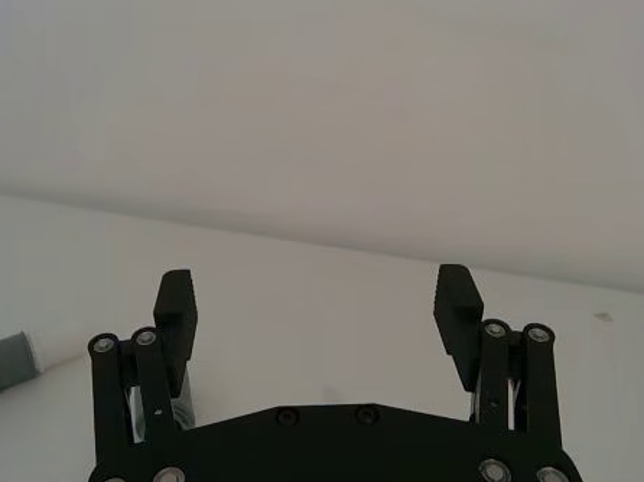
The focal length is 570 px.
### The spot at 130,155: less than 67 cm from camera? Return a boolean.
true

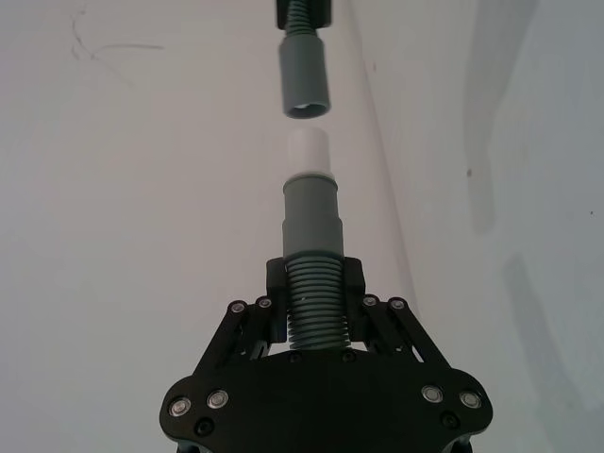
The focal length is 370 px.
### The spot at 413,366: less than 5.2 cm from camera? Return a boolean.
false

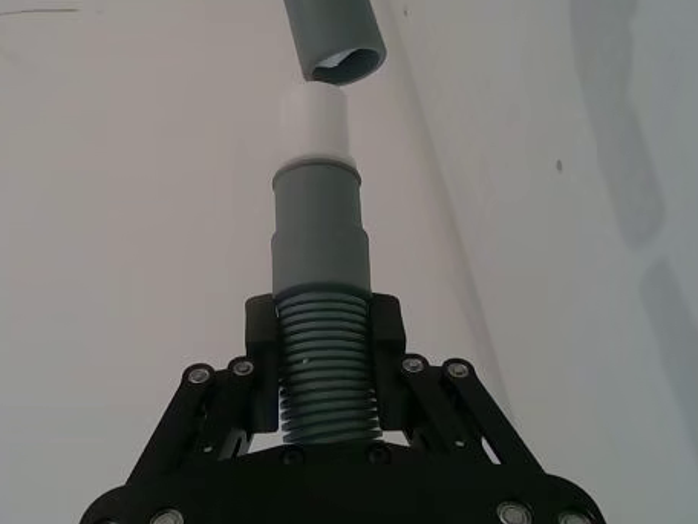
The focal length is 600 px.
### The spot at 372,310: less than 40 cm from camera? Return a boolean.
true

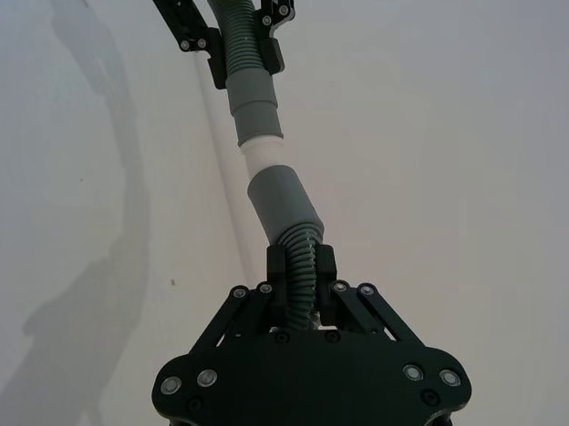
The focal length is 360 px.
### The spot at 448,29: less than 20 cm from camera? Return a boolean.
false

